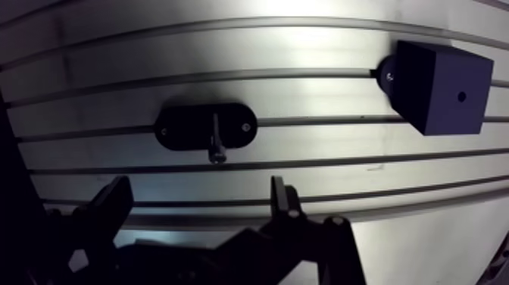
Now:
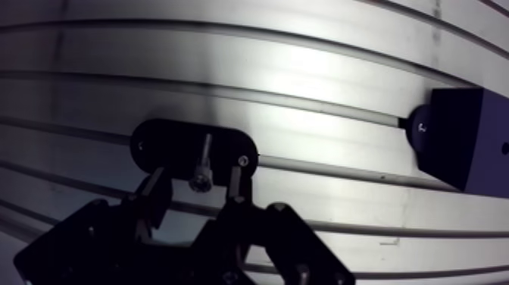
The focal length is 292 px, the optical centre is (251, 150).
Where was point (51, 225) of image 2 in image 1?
hidden
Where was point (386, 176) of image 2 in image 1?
[365, 116]
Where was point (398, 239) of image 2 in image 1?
[382, 165]
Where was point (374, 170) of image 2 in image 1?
[354, 113]
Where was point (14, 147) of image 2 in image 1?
[54, 156]
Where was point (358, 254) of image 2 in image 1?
[350, 180]
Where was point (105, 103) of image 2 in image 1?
[124, 105]
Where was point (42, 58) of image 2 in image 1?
[56, 81]
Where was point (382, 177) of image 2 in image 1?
[362, 117]
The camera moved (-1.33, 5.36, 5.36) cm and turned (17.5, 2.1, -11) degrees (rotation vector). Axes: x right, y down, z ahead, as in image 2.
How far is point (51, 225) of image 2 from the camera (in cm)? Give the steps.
In image 1: hidden, so can't triangulate
Depth by eye: about 25.0 cm
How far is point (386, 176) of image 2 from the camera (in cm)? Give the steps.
In image 1: (365, 116)
Lens distortion: too large to triangulate
Depth by eye: about 24.3 cm
